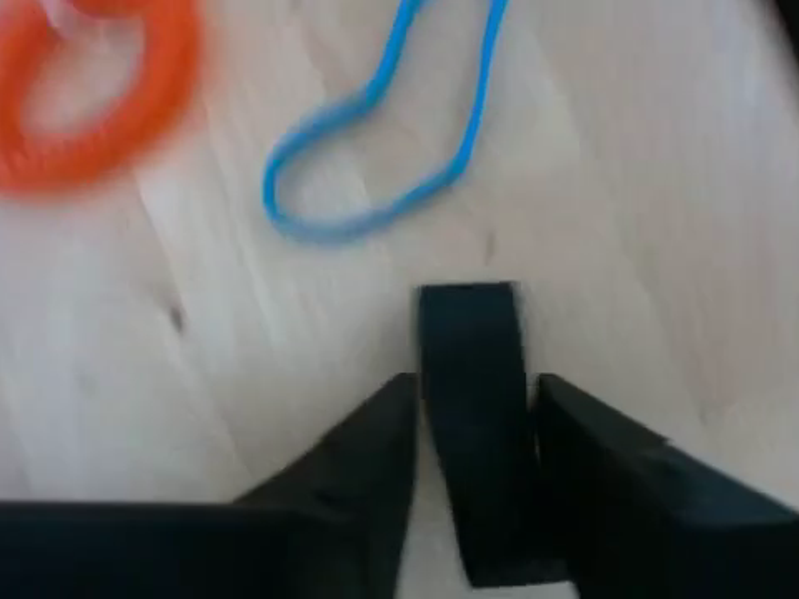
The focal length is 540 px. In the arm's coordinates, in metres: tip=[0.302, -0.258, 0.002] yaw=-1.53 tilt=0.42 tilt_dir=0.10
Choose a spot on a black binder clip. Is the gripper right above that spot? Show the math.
Black binder clip: pixel (473, 360)
Where the gripper would land: (473, 398)
Error right in the image ≈ -0.001 m
Error up in the image ≈ 0.008 m
Image right, in the arm's axes = (cos(yaw), sin(yaw)) = (cos(-1.53), sin(-1.53)) = (0.041, -0.999)
Image up, in the arm's axes = (-sin(yaw), cos(yaw)) = (0.999, 0.041)
Move = error right * image right + error up * image up = -0.001 * (0.041, -0.999) + 0.008 * (0.999, 0.041) = (0.008, 0.001) m
Goal = tip + move = (0.302, -0.258) + (0.008, 0.001) = (0.310, -0.257) m
Length of the move = sqrt(0.008^2 + 0.001^2) = 0.008 m
Lined up (within 0.02 m)? 0.008 < 0.02, so yes
